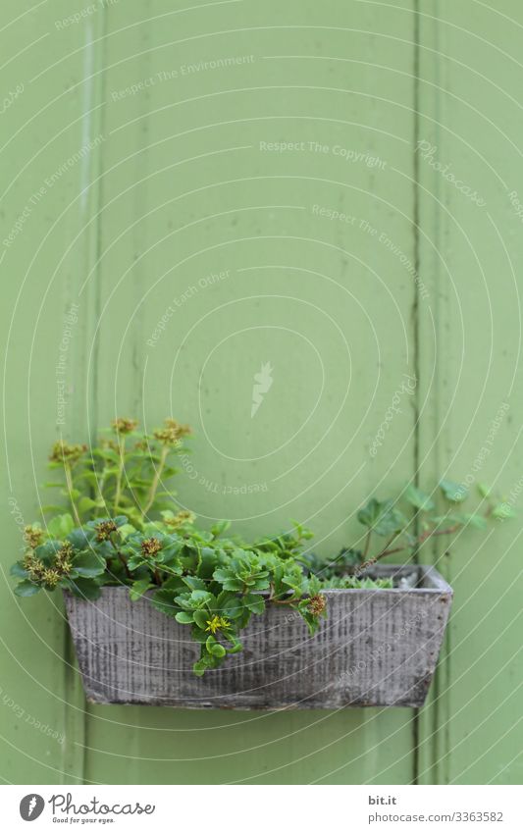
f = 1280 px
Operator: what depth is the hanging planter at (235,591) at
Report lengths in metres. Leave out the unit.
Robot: 1.26
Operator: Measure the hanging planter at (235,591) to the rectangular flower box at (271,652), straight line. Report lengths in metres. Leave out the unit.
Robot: 0.09
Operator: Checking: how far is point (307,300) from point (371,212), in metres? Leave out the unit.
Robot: 0.12
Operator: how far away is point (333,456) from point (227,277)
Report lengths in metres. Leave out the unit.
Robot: 0.23
